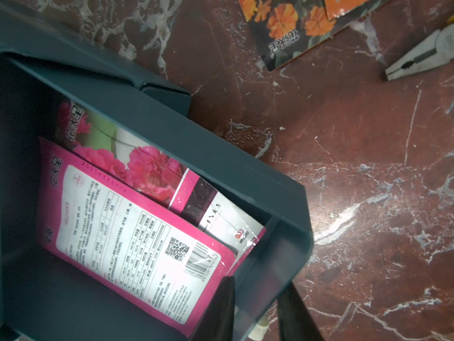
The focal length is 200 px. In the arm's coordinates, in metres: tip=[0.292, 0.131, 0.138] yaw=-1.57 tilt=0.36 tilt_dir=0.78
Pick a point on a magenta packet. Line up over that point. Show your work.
Magenta packet: at (103, 228)
Spot straight below the gripper: (274, 231)
Error right in the image ≈ -0.141 m
Error up in the image ≈ -0.008 m
Image right, in the arm's axes = (cos(yaw), sin(yaw)) = (cos(-1.57), sin(-1.57)) = (0.001, -1.000)
Image up, in the arm's axes = (-sin(yaw), cos(yaw)) = (1.000, 0.001)
Move = error right * image right + error up * image up = -0.141 * (0.001, -1.000) + (-0.008) * (1.000, 0.001) = (-0.008, 0.141) m
Goal = tip + move = (0.292, 0.131) + (-0.008, 0.141) = (0.284, 0.272) m
Distance to move = sqrt((-0.008)^2 + 0.141^2) = 0.141 m
Lined up before moving (within 0.02 m)? 0.141 >= 0.02, so no
